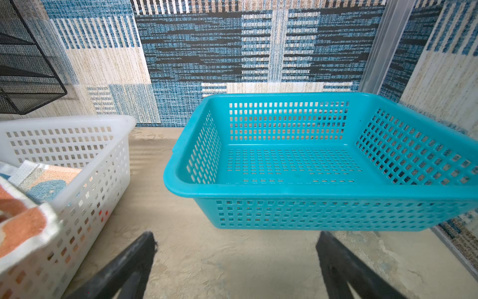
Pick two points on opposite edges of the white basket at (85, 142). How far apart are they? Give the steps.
Physical span ~ 22.7 cm
Opposite edges: (67, 116), (67, 284)
Span in pixels = 284 - 116 = 168 px
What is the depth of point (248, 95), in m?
0.35
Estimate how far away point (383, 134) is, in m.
0.30
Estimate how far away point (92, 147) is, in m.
0.29
